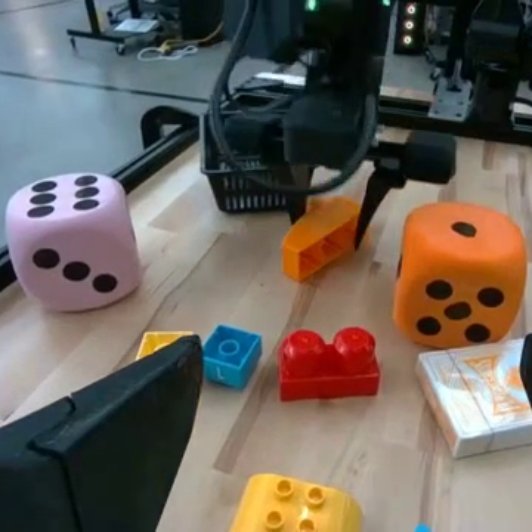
Query: If the small blue brick @ (232,346) and the pink die @ (71,235) traded places, would the small blue brick @ (232,346) then be on the left or right of the pink die @ (71,235) in the photo?
Result: Left.
Query: Mirror the photo across its vertical centre line. From the small blue brick @ (232,346), which way is the pink die @ (71,235) now, right or left?
Result: Right.
Query: If this photo were rotated 180 degrees, which would then sit nearer the bottom edge, the yellow brick @ (287,504) or the small blue brick @ (232,346)?
Result: The small blue brick.
